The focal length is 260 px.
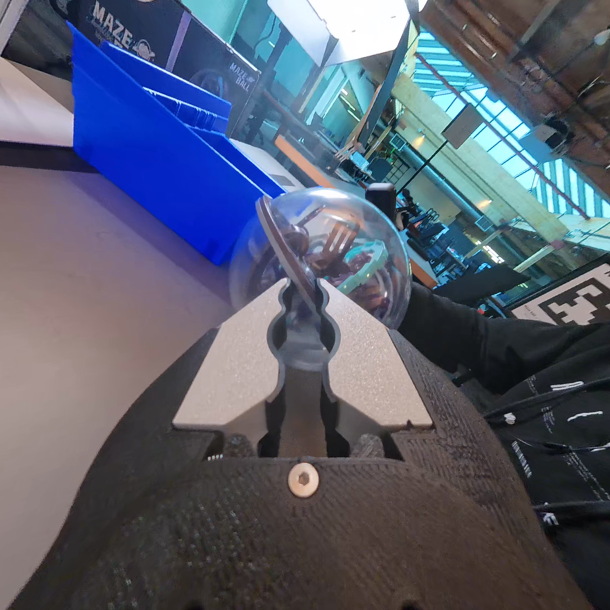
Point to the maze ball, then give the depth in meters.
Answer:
[330,258], 0.159 meters

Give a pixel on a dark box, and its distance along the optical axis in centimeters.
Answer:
(159, 42), 32.9 centimeters

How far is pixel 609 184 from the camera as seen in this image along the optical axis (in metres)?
4.02

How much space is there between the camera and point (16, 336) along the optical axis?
0.457 ft

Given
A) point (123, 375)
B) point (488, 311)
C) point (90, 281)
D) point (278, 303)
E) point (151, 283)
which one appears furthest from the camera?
point (488, 311)

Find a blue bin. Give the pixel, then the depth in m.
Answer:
[159,165], 0.246 m

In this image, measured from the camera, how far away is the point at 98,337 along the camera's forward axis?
0.540ft

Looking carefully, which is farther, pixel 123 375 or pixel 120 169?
pixel 120 169

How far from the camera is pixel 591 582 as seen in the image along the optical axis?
210mm

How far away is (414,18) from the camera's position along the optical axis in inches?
18.78

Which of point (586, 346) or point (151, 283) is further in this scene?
point (586, 346)

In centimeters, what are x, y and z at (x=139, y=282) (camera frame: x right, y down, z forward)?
(-13.7, -1.8, 21.1)

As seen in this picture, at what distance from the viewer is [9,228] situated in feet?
0.57

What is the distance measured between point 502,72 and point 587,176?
6.970 ft

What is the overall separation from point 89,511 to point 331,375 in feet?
0.20

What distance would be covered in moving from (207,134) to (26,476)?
488 millimetres

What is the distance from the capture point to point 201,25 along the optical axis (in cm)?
33.1

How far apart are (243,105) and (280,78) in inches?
219.23

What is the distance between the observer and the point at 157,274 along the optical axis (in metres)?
0.23

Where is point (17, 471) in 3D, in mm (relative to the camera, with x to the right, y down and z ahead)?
(-123, 71, 110)

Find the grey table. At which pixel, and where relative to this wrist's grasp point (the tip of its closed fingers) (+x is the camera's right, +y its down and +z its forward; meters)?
[82,296], offset (-0.152, 0.009, 0.022)
